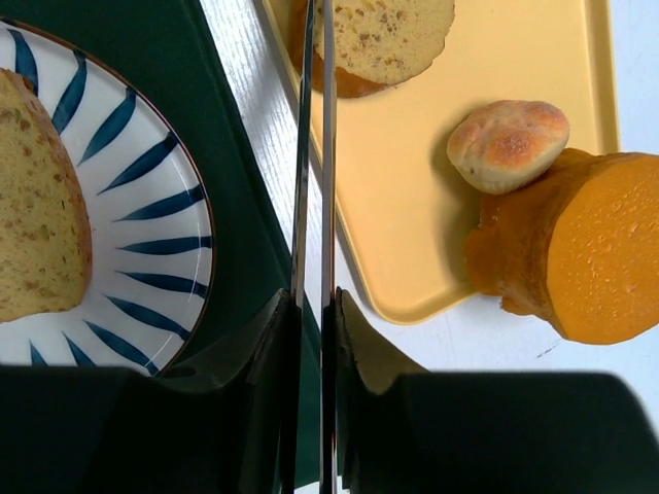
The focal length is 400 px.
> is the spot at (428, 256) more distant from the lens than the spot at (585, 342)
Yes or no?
yes
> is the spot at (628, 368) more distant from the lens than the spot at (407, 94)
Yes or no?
yes
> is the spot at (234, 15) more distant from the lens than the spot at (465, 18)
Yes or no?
no
